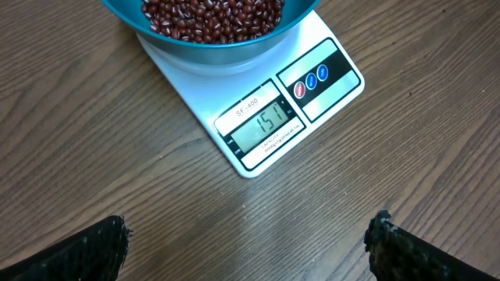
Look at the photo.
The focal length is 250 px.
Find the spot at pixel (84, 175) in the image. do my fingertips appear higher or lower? In the image, the fingertips appear lower than the spot at pixel (84, 175).
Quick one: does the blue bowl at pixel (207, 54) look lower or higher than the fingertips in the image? The blue bowl at pixel (207, 54) is higher in the image.
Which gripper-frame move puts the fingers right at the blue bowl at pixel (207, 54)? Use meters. To get to the blue bowl: 0.027 m left, 0.051 m up and 0.095 m forward.
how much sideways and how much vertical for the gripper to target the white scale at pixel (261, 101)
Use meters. 0.009 m right and 0.004 m up, then it's aligned.
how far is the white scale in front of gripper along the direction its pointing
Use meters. 0.149 m ahead.
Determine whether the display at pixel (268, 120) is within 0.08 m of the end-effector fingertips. Nope
